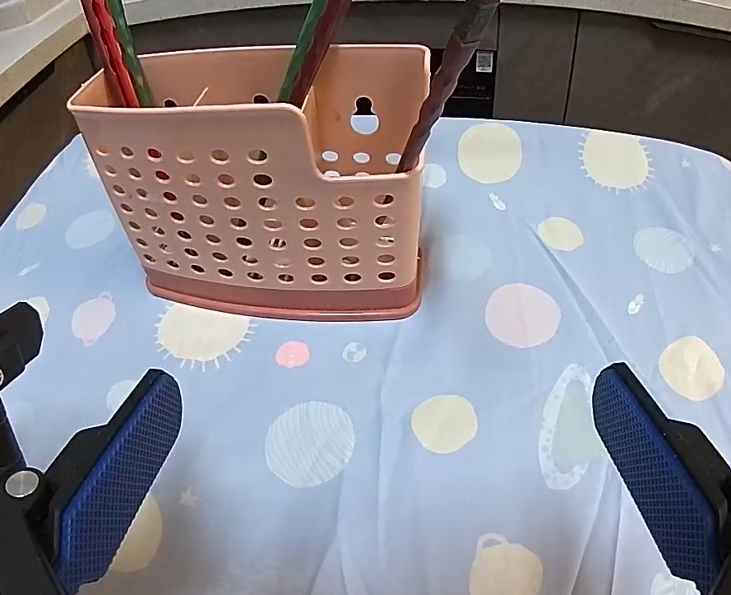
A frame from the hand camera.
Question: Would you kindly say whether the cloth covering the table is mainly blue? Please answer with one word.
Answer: Yes

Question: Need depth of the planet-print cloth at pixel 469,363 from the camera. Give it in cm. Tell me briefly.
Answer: Roughly 28 cm from the viewpoint.

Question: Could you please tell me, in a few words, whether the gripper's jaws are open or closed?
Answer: They are open.

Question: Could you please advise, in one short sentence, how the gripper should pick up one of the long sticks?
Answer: Grip one stick near its upper part and lift it straight up out of its compartment.

